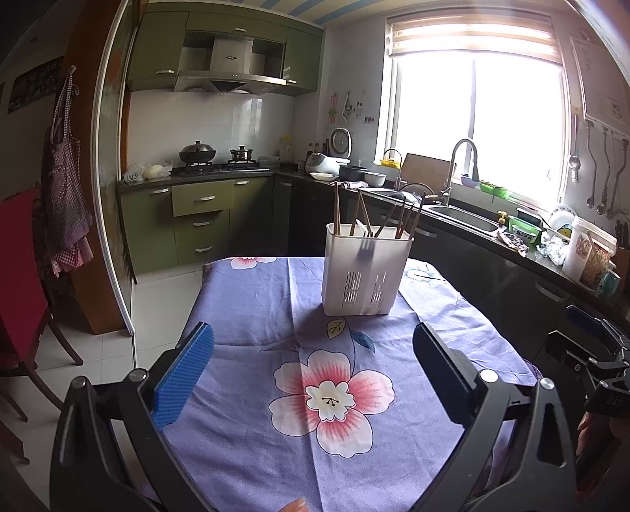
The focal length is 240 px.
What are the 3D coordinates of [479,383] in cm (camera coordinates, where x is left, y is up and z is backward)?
(-5.6, -4.2, -5.9)

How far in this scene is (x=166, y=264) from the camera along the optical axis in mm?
1702

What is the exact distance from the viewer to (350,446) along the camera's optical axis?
0.705 feet

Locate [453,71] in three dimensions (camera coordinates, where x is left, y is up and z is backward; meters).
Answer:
(-1.007, 1.332, -1.122)

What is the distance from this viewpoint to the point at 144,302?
56.09 inches

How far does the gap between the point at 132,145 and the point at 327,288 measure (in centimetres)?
223.1

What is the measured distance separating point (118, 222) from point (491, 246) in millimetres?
2140

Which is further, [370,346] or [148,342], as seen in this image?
[148,342]

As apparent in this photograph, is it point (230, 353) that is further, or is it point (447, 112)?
point (447, 112)

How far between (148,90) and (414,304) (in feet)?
8.14

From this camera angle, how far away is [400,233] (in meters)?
0.42

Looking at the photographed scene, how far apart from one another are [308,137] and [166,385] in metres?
2.50

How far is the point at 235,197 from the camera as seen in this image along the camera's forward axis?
1823mm

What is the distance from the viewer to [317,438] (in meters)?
0.22

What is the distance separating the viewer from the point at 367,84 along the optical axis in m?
1.61

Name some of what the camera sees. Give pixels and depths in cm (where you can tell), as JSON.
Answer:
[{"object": "white slotted utensil holder", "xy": [364, 271], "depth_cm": 40.0}, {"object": "purple flowered cloth", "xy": [334, 378], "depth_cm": 31.2}, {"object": "stove", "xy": [214, 169]}]

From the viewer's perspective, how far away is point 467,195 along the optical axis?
4.095 feet

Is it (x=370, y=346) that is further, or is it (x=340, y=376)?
(x=370, y=346)
